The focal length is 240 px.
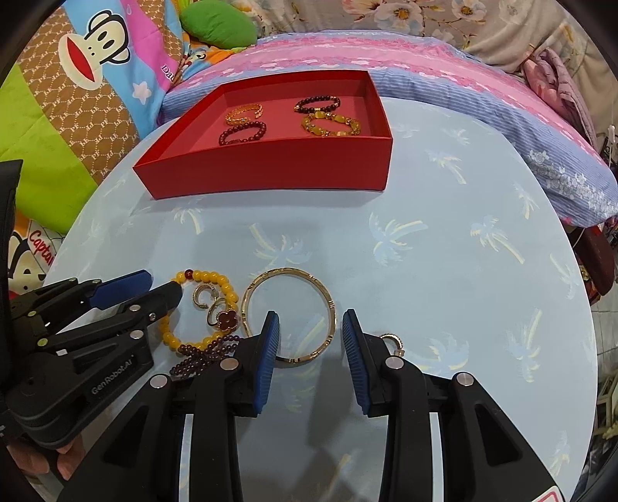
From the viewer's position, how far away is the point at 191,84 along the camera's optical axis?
15.79 inches

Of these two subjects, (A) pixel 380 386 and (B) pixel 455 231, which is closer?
(A) pixel 380 386

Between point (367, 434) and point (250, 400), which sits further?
point (367, 434)

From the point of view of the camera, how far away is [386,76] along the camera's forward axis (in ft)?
1.003

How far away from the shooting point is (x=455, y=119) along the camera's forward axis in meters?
0.261

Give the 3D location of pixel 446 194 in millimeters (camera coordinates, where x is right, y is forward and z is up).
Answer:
(119, 179, 57)

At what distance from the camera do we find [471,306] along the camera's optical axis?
12.7 centimetres

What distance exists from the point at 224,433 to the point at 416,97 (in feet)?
1.536

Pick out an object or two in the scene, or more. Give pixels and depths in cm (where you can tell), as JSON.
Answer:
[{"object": "table", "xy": [444, 278], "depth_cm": 14.0}, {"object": "small gold ring", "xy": [391, 341]}, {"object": "gold bangle", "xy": [288, 315]}, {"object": "bed", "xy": [387, 58]}, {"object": "dark red clover charm", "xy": [226, 320], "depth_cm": 13.8}]

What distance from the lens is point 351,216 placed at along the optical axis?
0.571 feet

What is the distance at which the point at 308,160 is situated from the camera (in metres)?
0.167

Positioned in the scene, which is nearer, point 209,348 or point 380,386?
point 380,386

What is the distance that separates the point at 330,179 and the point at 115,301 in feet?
0.622

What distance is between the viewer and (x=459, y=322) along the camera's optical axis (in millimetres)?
123

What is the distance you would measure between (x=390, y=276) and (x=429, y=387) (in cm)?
8.5

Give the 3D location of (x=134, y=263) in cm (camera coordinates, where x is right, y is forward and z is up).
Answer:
(-15.9, 17.5, -0.3)

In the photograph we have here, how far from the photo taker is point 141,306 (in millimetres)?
110

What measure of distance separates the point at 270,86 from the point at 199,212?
0.852 feet
